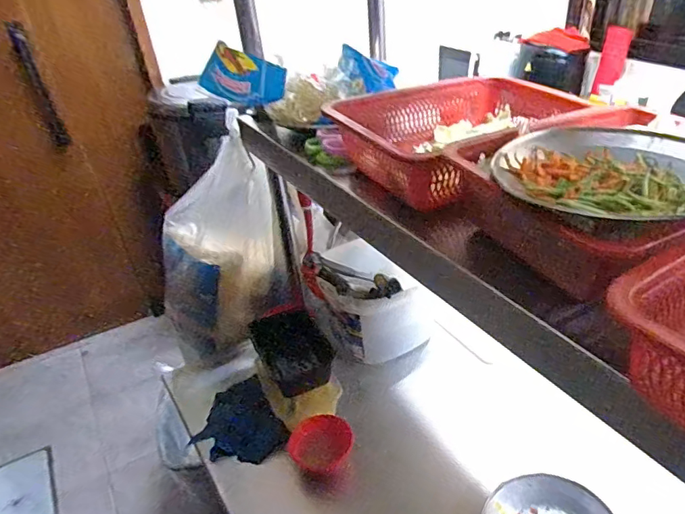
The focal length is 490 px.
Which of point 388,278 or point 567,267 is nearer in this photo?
point 567,267

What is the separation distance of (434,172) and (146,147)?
1.722 m

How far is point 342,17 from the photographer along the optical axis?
2.844ft

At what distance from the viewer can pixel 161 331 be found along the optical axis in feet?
7.568

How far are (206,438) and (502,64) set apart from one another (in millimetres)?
2423

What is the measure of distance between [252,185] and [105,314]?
1.851 m

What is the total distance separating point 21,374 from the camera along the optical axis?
2.333m

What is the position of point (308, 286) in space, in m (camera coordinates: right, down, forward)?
(-0.061, 0.063, 0.992)

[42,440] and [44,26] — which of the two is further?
[42,440]

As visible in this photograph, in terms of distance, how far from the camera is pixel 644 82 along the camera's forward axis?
78.46 inches

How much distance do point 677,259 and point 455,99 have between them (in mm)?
454

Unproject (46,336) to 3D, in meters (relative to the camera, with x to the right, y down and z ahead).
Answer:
(-1.327, 0.378, 2.418)

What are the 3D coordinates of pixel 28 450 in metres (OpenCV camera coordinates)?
(-1.152, 0.734, 1.951)

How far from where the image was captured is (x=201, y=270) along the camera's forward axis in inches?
37.92

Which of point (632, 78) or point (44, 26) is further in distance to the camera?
point (632, 78)

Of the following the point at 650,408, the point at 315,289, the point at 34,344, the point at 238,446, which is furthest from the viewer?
the point at 34,344

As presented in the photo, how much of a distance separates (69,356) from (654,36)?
10.050 feet

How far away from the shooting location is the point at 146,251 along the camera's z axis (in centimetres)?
251.9

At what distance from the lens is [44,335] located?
2405 millimetres

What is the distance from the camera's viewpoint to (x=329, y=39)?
34.10 inches

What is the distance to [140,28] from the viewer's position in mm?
1893

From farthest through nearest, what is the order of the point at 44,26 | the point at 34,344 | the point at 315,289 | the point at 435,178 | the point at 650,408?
the point at 34,344 > the point at 44,26 > the point at 315,289 > the point at 435,178 > the point at 650,408

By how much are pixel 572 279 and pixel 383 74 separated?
474 mm
